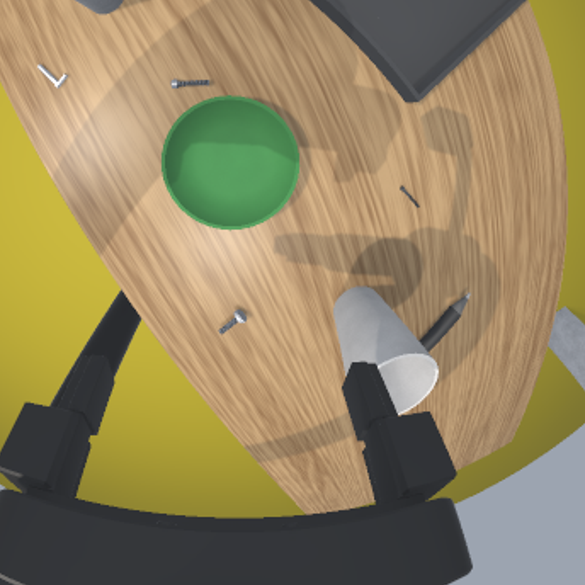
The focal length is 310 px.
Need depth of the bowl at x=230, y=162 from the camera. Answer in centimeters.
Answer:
22.9
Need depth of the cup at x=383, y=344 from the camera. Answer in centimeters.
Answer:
22.3
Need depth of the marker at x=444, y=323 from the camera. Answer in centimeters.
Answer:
33.3
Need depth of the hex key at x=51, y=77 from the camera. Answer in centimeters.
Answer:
15.9
